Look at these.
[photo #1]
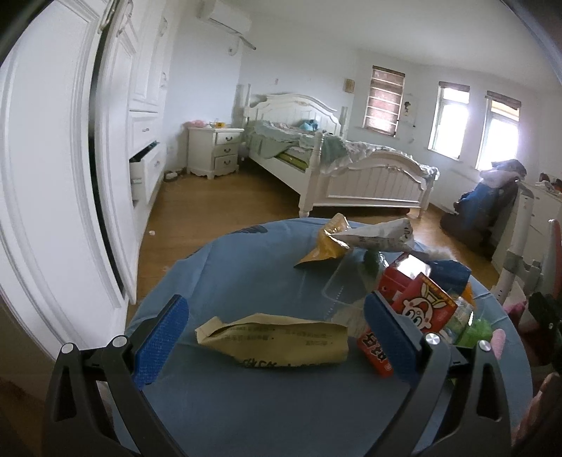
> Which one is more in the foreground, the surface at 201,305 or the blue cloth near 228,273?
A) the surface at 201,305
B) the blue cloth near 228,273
A
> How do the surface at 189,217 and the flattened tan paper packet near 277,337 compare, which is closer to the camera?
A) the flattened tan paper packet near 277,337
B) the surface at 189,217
A
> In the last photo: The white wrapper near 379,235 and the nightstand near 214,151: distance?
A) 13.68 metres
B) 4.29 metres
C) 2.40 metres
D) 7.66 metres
C
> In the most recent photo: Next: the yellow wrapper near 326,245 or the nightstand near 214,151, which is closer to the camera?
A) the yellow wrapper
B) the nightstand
A
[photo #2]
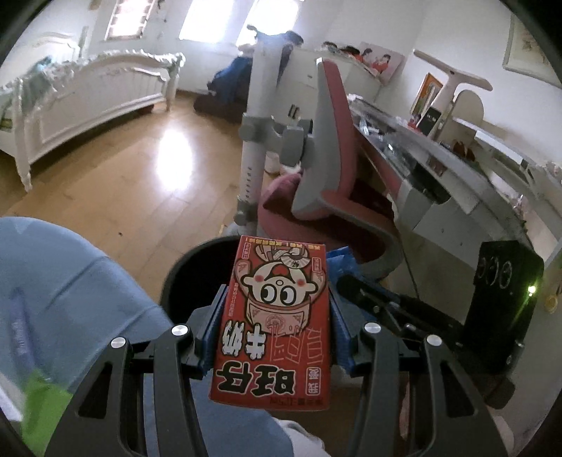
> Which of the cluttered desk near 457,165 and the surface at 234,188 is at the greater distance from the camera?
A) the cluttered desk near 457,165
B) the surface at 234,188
B
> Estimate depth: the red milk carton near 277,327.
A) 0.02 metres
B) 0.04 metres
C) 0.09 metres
C
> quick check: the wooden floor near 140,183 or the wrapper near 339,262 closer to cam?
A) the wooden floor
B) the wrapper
B
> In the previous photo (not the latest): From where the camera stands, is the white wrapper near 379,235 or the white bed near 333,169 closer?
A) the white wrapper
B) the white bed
A
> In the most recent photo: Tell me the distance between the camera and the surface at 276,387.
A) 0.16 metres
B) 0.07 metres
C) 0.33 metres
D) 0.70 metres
B
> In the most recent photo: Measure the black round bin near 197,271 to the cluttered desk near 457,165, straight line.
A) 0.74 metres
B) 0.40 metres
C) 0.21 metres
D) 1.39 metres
B
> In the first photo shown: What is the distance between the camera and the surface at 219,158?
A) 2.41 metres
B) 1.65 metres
A
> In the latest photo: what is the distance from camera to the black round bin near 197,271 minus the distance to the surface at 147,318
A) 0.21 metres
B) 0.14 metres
A
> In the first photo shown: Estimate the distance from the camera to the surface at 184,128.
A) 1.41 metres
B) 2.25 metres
B
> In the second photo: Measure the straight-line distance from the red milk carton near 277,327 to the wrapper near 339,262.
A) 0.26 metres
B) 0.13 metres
B
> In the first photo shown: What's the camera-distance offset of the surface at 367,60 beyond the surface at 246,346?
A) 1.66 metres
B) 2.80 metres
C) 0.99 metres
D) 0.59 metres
B
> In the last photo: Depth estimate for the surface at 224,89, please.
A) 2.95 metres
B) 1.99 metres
B
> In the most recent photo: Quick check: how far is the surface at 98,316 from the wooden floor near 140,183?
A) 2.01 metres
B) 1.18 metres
B
